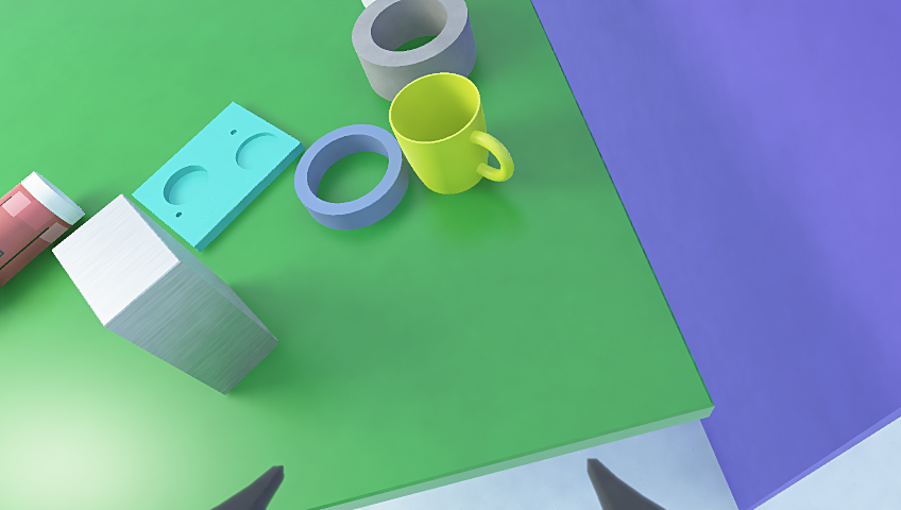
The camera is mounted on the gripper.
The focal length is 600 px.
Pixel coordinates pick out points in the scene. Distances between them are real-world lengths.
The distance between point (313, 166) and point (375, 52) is 12.2 cm.
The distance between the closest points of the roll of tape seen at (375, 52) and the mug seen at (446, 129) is 5.1 cm.
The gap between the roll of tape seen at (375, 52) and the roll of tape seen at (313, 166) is 5.0 cm.
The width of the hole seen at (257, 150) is 4.6 cm.
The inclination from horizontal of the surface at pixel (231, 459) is 0 degrees.
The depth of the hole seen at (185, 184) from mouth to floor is 0.9 cm.
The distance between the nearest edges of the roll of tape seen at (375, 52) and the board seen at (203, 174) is 9.1 cm.
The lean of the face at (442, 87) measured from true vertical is 1 degree.
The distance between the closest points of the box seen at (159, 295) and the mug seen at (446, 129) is 17.4 cm.
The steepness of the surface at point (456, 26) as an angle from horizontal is 0 degrees.
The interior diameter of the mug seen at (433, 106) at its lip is 7.1 cm.
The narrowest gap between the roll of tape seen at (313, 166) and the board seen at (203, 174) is 2.7 cm.
